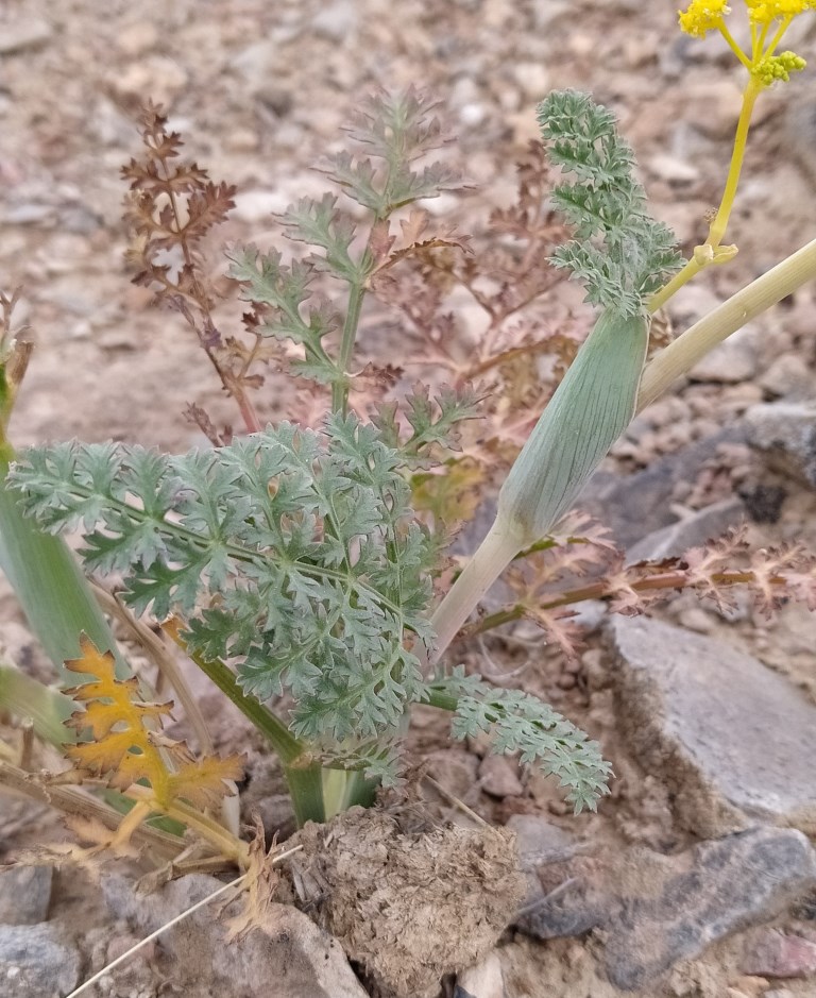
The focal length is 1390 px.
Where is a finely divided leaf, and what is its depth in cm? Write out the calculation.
Location: (605, 207)
Edge pixels: (564, 90), (639, 311)
Size in pixels = √((639 - 564)² + (311 - 90)²) = 233 px
True size ≈ 4.9 cm
Distance = focal length × true size / size in pixels = 1390 × 4.9 / 233 = 29.2 cm
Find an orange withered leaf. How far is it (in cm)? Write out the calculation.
Location: (137, 740)
Edge pixels: (65, 663), (216, 806)
Size in pixels = √((216 - 65)² + (806 - 663)²) = 208 px
True size ≈ 4.3 cm
Distance = focal length × true size / size in pixels = 1390 × 4.3 / 208 = 28.7 cm
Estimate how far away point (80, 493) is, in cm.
26.8
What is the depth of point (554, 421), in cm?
29.7
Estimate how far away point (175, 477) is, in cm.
27.2
